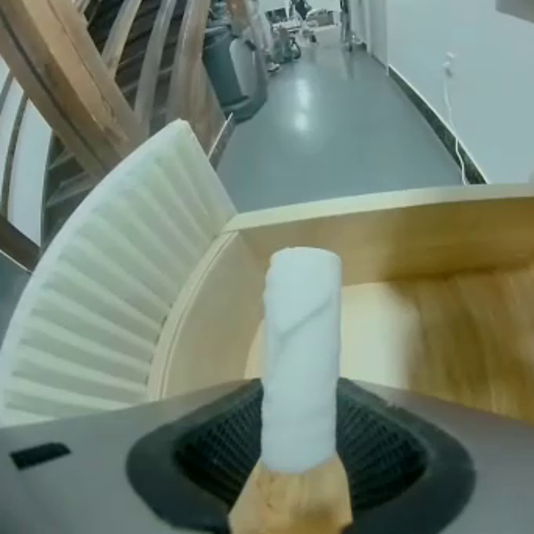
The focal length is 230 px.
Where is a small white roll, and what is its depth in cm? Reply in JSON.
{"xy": [303, 277], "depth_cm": 10.5}
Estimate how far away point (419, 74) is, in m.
1.187
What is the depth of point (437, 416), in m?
0.064
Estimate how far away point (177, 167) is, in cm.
11.4
